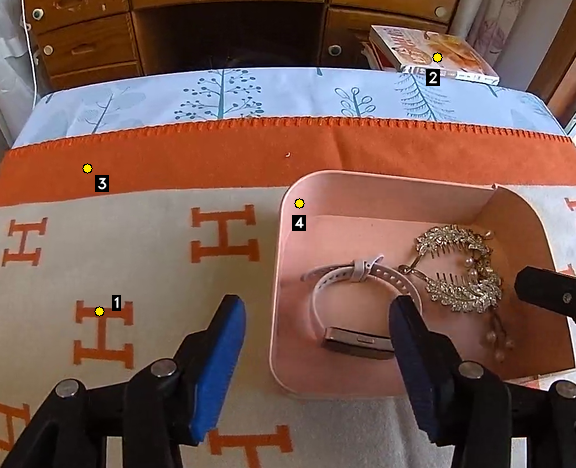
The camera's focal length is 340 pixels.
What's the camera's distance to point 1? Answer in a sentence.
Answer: Measured from the camera, point 1 is 0.196 metres away.
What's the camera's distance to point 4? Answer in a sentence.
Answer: From where the picture was taken, point 4 is about 0.209 metres away.
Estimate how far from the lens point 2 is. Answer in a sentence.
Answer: Relative to the camera, point 2 sits at a depth of 0.558 metres.
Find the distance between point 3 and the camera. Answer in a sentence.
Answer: The camera sees point 3 at a depth of 0.255 metres.
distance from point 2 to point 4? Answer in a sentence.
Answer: The direct distance between point 2 and point 4 works out to 0.557 metres.
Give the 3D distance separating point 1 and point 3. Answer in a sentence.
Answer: The vector from point 1 to point 3 has a length of 0.131 metres.
